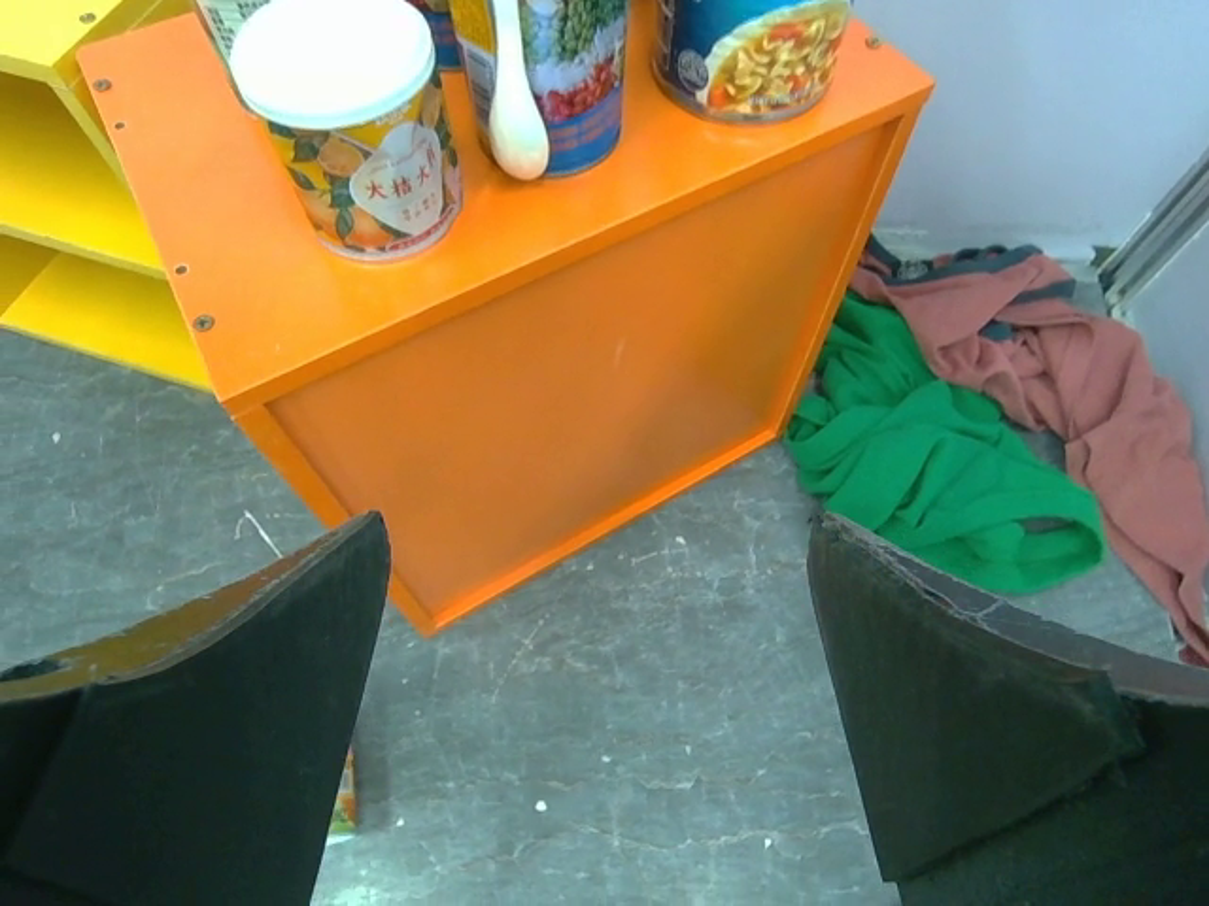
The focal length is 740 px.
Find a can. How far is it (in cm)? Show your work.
Location: (737, 61)
Endpoints: (654, 61), (834, 61)
Apparent size = 834 - 654 = 180 px
Real size ≈ 7.8 cm
Distance from the camera = focal length * real size / apparent size = 740 * 7.8 / 180 = 32.1 cm
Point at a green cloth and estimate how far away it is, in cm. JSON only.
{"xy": [909, 453], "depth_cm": 54.3}
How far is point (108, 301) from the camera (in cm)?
70.7
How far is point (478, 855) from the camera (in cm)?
49.9
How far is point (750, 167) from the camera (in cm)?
32.1
